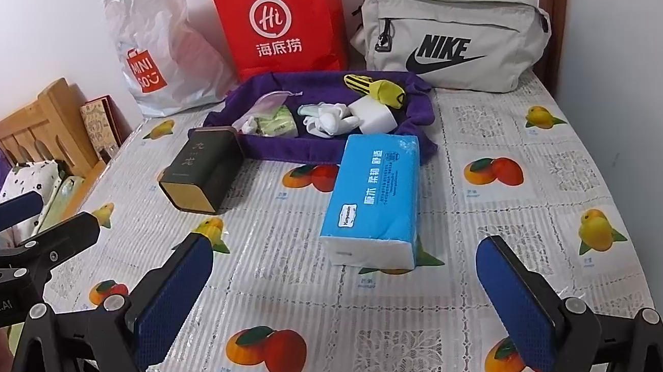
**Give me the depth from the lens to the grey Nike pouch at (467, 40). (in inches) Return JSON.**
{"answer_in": 19}

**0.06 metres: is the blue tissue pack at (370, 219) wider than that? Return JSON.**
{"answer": true}

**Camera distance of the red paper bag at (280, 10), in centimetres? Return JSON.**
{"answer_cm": 53}

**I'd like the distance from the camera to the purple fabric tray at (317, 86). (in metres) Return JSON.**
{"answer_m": 0.60}

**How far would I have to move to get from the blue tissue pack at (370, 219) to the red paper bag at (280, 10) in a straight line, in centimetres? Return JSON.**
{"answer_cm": 43}

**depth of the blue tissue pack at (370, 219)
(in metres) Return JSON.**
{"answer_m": 0.29}

